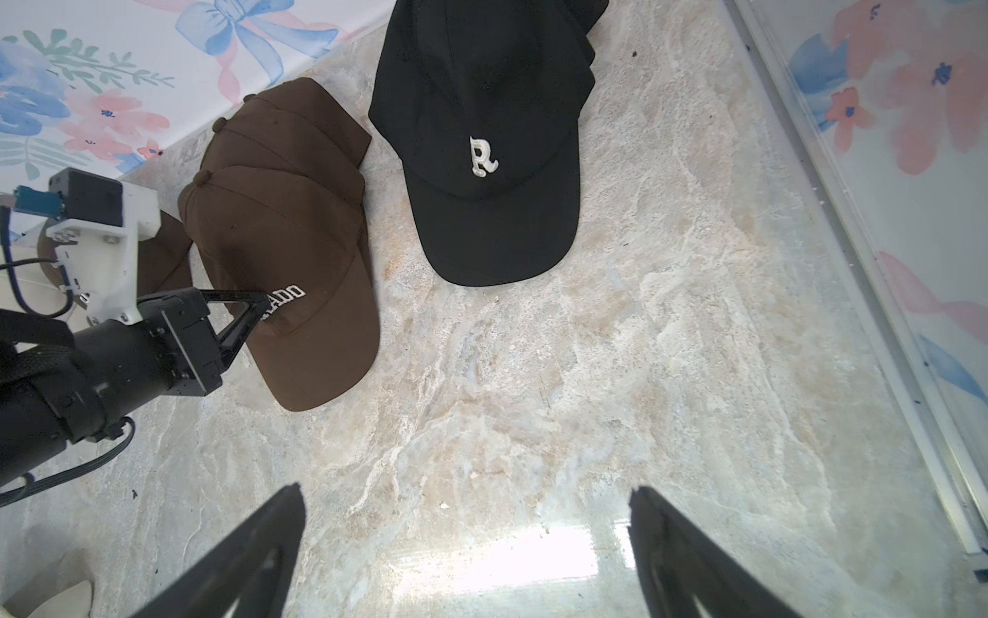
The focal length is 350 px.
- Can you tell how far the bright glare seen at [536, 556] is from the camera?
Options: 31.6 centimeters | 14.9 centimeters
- 31.6 centimeters
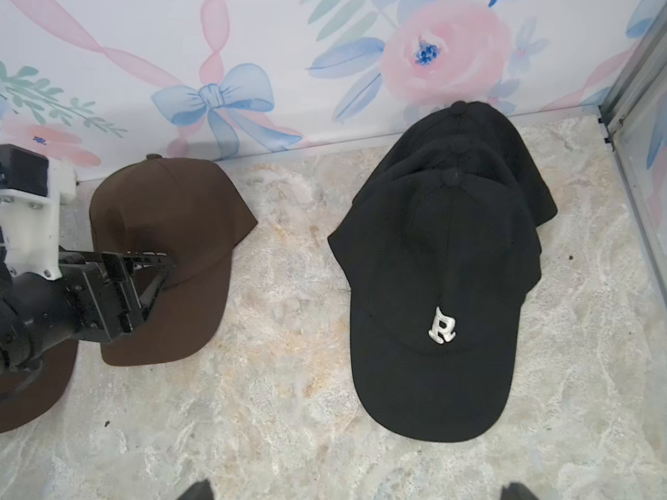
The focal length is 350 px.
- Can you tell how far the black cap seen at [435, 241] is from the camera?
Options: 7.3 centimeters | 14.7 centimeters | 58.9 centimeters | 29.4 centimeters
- 29.4 centimeters
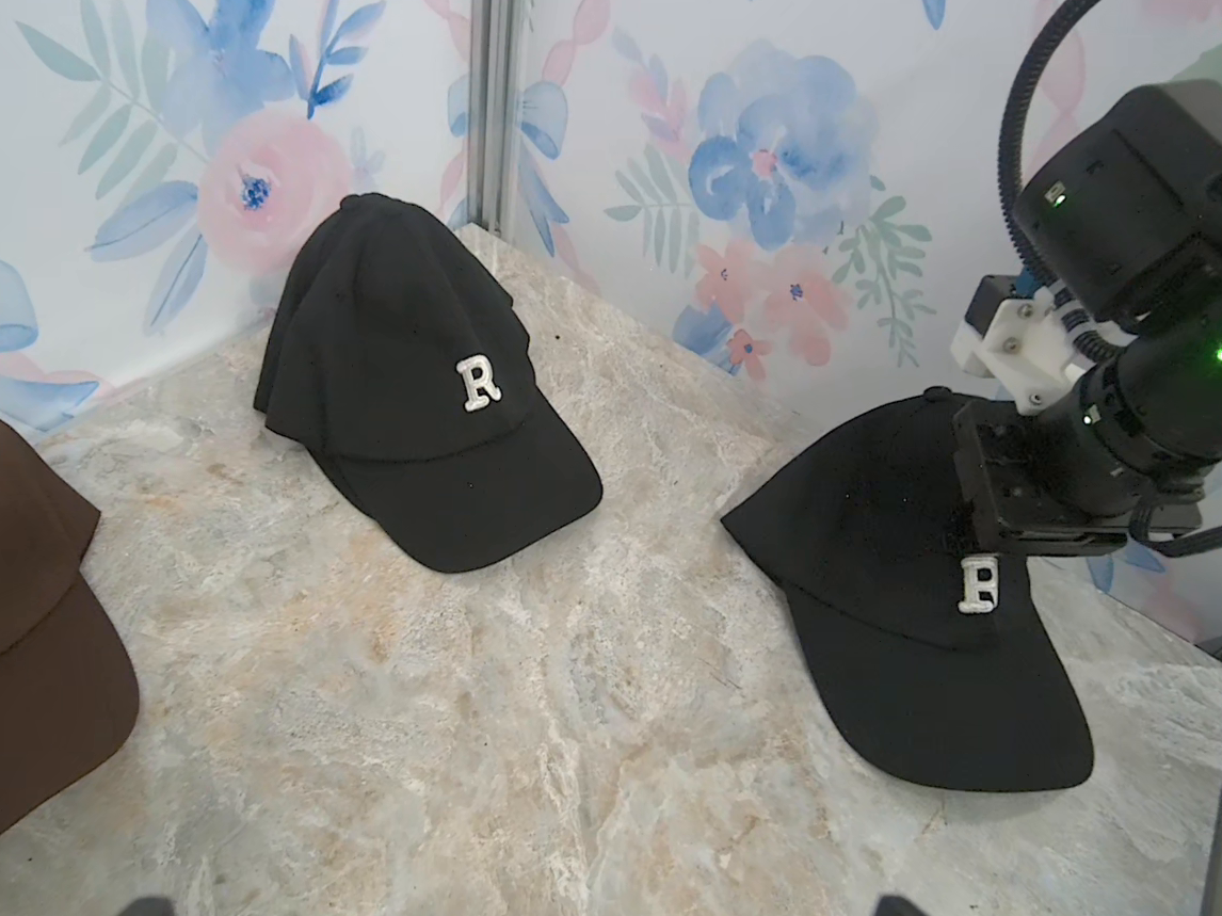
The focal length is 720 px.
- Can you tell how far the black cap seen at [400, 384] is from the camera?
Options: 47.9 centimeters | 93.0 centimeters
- 47.9 centimeters
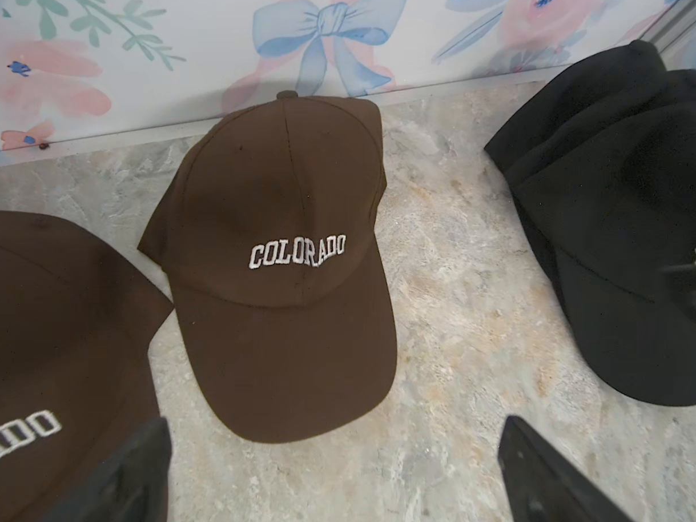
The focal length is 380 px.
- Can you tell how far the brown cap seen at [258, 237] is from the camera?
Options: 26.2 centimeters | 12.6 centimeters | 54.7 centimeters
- 26.2 centimeters
